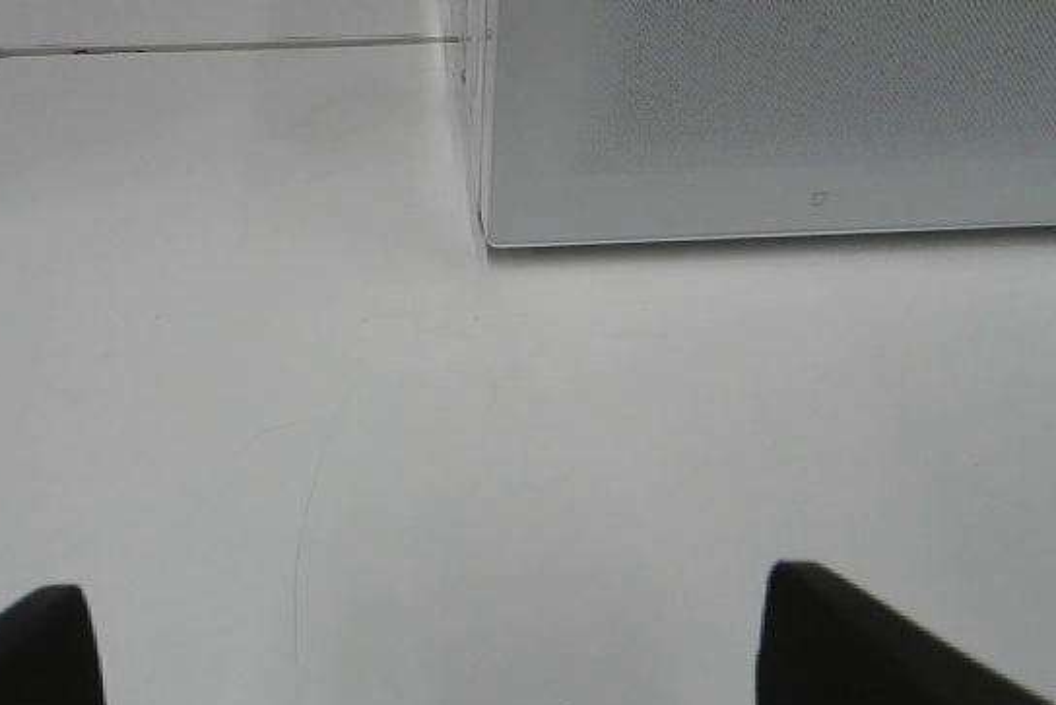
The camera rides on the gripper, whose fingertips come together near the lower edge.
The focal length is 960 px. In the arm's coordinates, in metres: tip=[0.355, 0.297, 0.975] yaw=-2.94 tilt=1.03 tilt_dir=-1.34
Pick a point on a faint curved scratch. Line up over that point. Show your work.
Faint curved scratch: pixel (303, 525)
Going straight down, the gripper lands: below the image
Gap right in the image ~ -0.065 m
Gap up in the image ~ 0.179 m
Image right, in the arm's axes = (cos(yaw), sin(yaw)) = (cos(-2.94), sin(-2.94)) = (-0.980, -0.200)
Image up, in the arm's axes = (-sin(yaw), cos(yaw)) = (0.200, -0.980)
Move = gap right * image right + gap up * image up = -0.065 * (-0.980, -0.200) + 0.179 * (0.200, -0.980) = (0.100, -0.162) m
New position = tip + move = (0.355, 0.297) + (0.100, -0.162) = (0.455, 0.135) m
Length of the move = sqrt(0.100**2 + (-0.162)**2) = 0.190 m
Lined up to begin with (within 0.02 m)? 0.190 >= 0.02, so no
